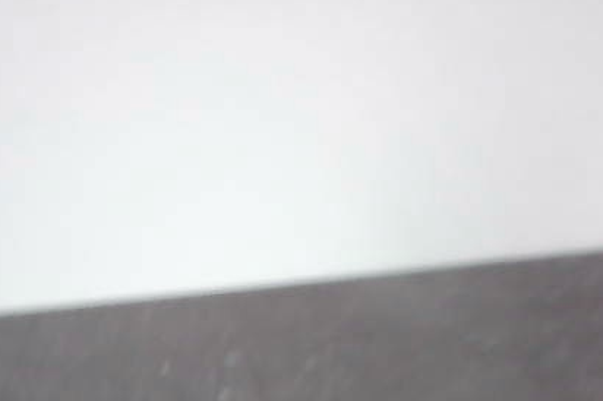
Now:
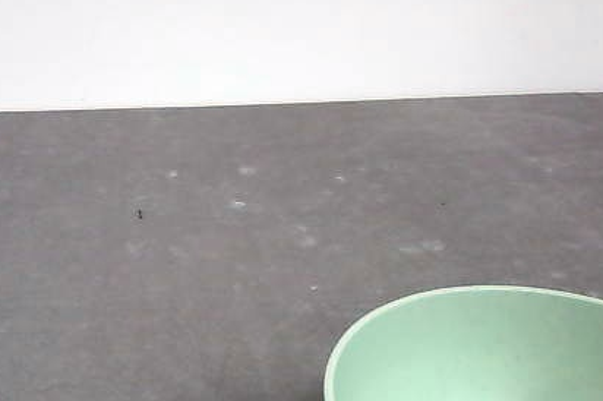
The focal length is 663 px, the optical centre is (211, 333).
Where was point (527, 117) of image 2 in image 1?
[470, 291]
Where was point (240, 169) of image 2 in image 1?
[225, 359]
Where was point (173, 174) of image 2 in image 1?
[166, 369]
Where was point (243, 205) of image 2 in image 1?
[228, 397]
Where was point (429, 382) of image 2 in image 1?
out of view
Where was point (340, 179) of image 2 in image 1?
[311, 364]
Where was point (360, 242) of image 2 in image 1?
out of view
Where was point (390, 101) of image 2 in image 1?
[350, 280]
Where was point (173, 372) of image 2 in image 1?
out of view
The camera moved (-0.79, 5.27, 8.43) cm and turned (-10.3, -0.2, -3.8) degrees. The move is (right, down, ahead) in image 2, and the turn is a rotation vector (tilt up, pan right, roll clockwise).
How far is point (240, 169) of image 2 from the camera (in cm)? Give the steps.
Same point in image 1: (225, 359)
Lens distortion: small
Without the rotation = (225, 359) rotated by (10.3, 0.2, 3.8) degrees = (230, 240)
Shift in y = 240 - 169 = 71 px
Pixels from centre = 240 - 333 = -93 px
Depth = (focal length * move down - pixels from centre * move ahead) / shift = (663 * 5.27 - (-93) * 8.43) / 71 = (3494.01 - (-783.99)) / 71 = 4278 / 71 = 60.3 cm
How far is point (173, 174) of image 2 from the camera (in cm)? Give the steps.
Same point in image 1: (166, 369)
Lens distortion: small
Without the rotation = (166, 369) rotated by (10.3, 0.2, 3.8) degrees = (170, 246)
Shift in y = 246 - 174 = 72 px
Pixels from centre = 246 - 333 = -87 px
Depth = (focal length * move down - pixels from centre * move ahead) / shift = (663 * 5.27 - (-87) * 8.43) / 72 = (3494.01 - (-733.41)) / 72 = 4227.42 / 72 = 58.7 cm
